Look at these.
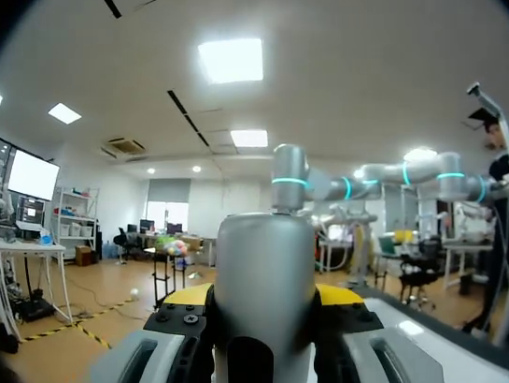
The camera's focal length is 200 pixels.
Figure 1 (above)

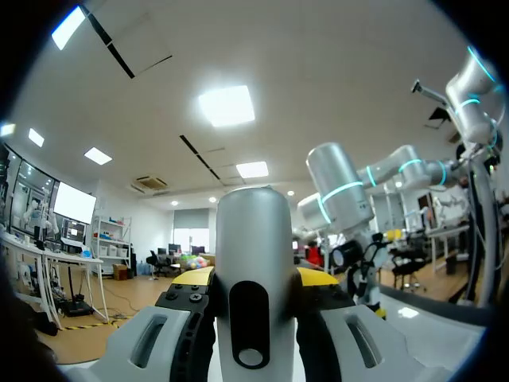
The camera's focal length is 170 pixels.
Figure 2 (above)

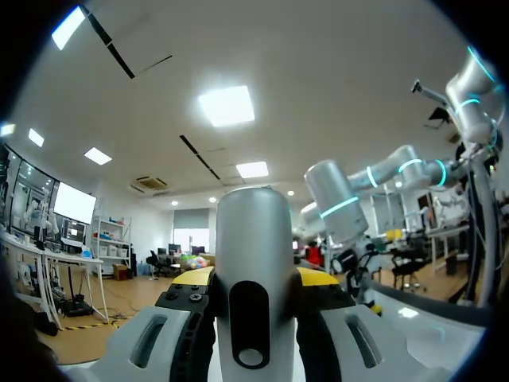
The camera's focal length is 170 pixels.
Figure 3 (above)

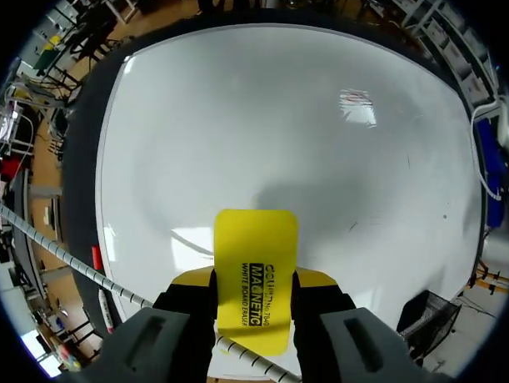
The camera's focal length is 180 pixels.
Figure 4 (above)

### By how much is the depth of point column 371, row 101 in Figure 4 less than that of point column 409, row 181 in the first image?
0.45 m.

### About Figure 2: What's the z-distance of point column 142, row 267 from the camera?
Approx. 4.10 m.

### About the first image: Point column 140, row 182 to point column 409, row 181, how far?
Approx. 6.78 m.

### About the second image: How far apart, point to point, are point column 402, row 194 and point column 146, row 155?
Approx. 7.05 m.

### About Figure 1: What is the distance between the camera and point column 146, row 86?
Approx. 1.96 m.

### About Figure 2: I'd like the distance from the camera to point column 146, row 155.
Approx. 2.62 m.

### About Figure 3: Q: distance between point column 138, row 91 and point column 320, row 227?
Approx. 2.32 m.

